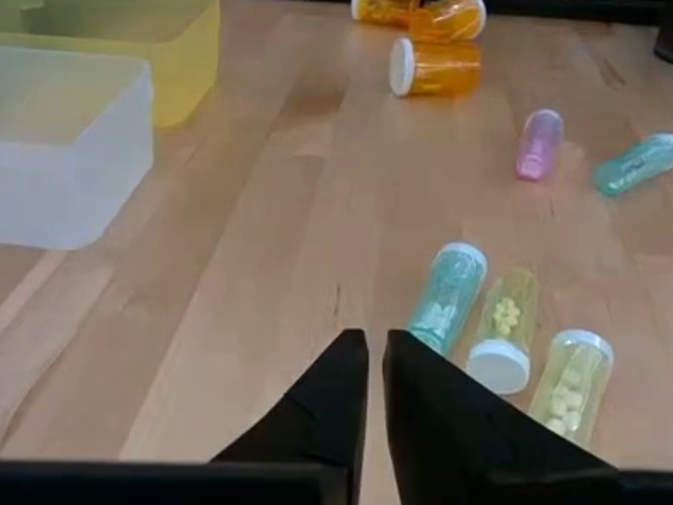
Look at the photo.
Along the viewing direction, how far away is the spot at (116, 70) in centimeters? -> 36.7 centimetres.
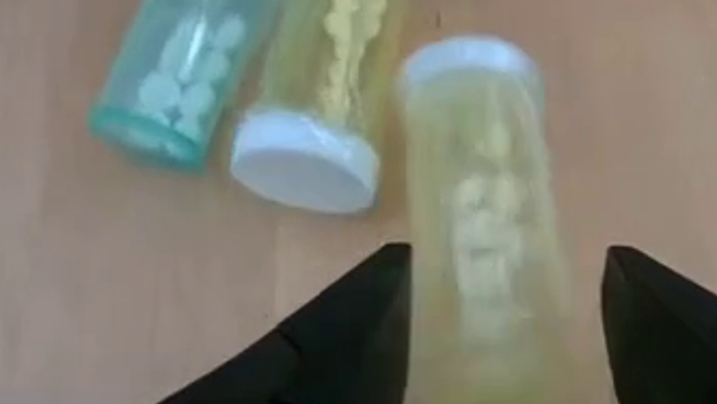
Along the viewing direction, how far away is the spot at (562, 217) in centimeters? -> 13.7 centimetres.
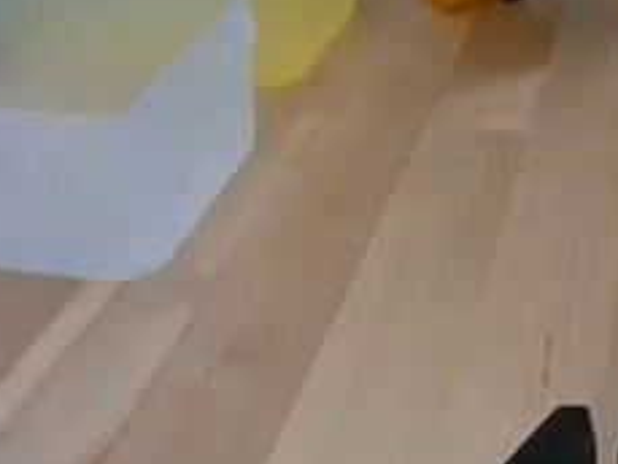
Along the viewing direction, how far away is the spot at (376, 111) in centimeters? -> 43.2 centimetres.
